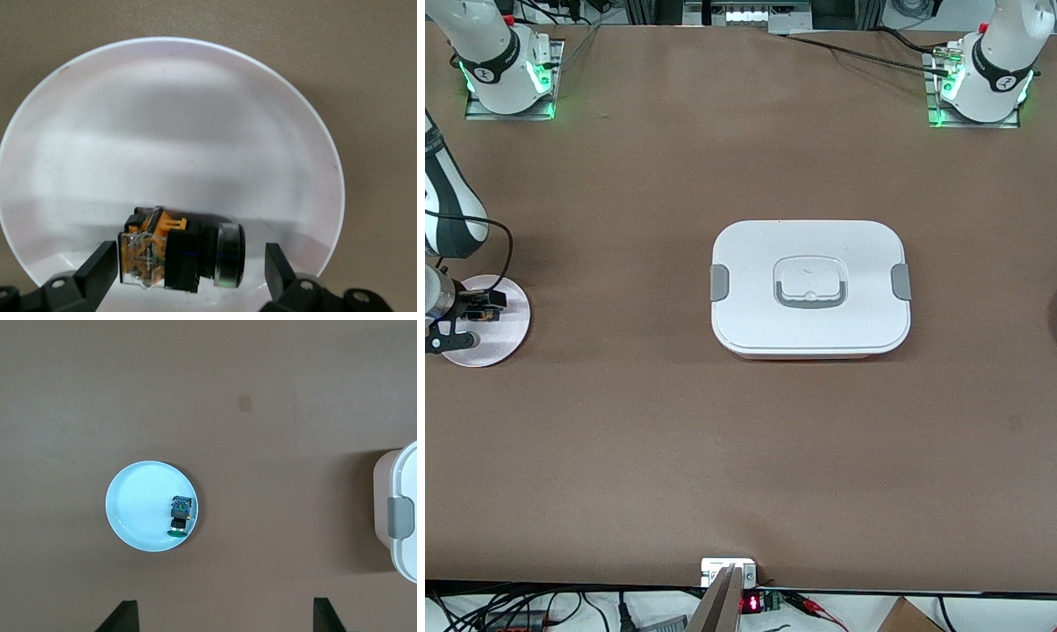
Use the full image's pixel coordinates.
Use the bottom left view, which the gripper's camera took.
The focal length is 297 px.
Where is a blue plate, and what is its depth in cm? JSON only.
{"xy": [137, 508], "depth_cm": 60.2}
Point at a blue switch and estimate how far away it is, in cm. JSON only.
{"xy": [181, 514], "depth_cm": 57.6}
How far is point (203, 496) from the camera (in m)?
0.602
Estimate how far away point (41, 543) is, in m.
0.618
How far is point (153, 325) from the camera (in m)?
0.554
